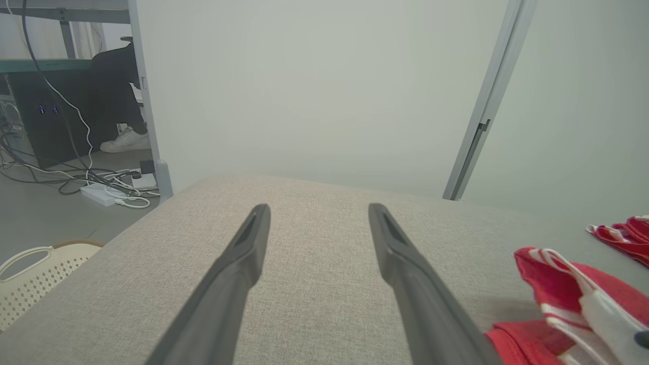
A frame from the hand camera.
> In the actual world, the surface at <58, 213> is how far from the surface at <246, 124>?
around 100.7 cm
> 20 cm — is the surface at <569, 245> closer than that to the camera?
no
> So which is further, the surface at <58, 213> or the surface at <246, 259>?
the surface at <58, 213>
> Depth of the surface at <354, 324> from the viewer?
around 23.1 cm
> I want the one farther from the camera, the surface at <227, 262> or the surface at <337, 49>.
the surface at <337, 49>
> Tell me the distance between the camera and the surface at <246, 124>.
around 77.6 cm
